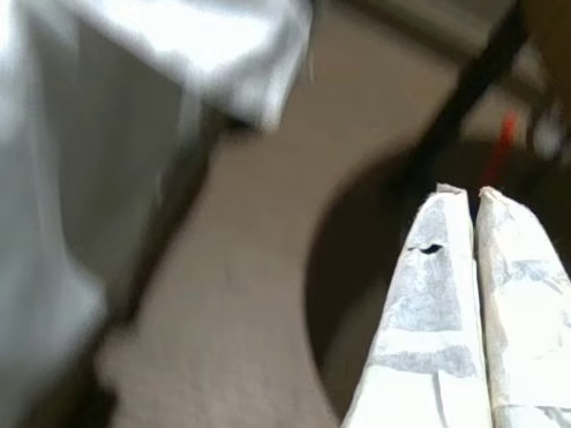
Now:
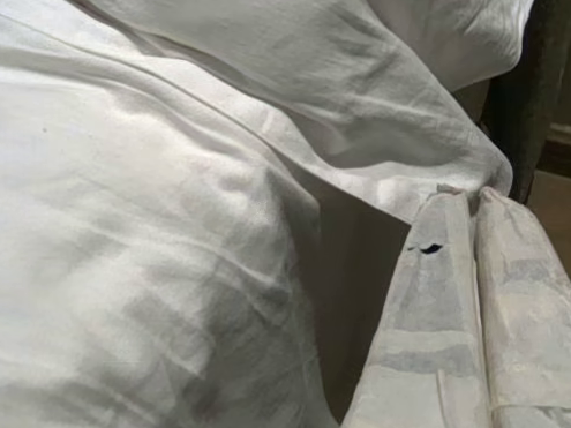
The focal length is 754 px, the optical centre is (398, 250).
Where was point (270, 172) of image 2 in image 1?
out of view
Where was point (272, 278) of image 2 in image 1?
[10, 120]
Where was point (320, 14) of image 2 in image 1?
out of view
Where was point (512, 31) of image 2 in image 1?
out of view
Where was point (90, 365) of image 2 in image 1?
out of view
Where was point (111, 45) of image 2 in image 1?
out of view
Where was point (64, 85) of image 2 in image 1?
out of view
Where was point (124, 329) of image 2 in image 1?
out of view
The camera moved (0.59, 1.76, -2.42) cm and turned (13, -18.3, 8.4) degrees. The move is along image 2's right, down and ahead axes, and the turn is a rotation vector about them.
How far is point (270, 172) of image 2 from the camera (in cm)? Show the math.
Match in image 1: out of view, so can't triangulate
Depth ≈ 28.2 cm
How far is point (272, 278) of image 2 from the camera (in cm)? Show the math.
Match in image 1: (10, 120)
Lens distortion: small
Corrected for the turn = (10, 120) rotated by (-13, 18.3, -8.4) degrees = (280, 333)
Shift in y = 333 − 278 = 55 px
Pixels from centre = 333 − 250 = 83 px
Depth = (focal length × move down − pixels from centre × move ahead) ÷ shift = (754 × 1.76 − 83 × (-2.42)) ÷ 55 = (1327.04 − (-200.86)) ÷ 55 = 1527.9 ÷ 55 = 27.8 cm
